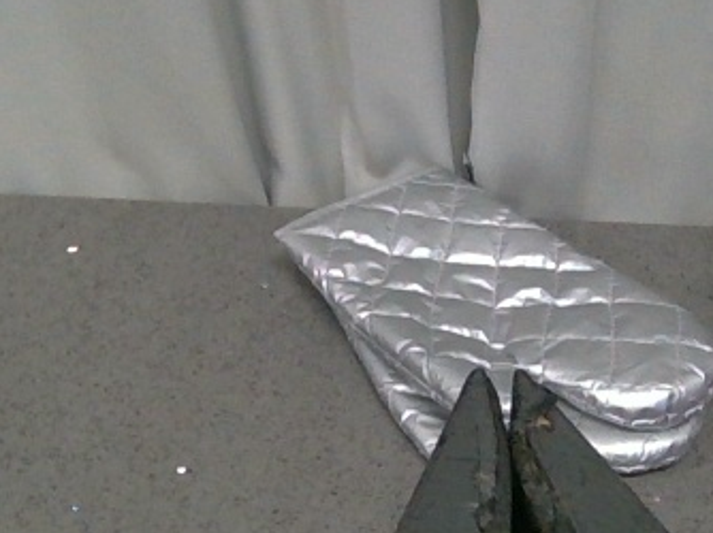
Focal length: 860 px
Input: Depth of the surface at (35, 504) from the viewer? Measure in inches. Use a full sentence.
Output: The surface at (35, 504) appears at a camera distance of 16.9 inches.
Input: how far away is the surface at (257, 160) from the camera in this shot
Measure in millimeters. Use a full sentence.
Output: The distance between the lens and the surface at (257, 160) is 641 millimeters.
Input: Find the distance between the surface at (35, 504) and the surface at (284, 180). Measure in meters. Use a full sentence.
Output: The actual distance between the surface at (35, 504) and the surface at (284, 180) is close to 0.305 meters.
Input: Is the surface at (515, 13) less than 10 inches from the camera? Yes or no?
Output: no
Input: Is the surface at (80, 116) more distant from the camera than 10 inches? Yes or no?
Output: yes
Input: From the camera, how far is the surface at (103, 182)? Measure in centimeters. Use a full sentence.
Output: Seen from the camera, the surface at (103, 182) lies at a depth of 66.2 centimeters.
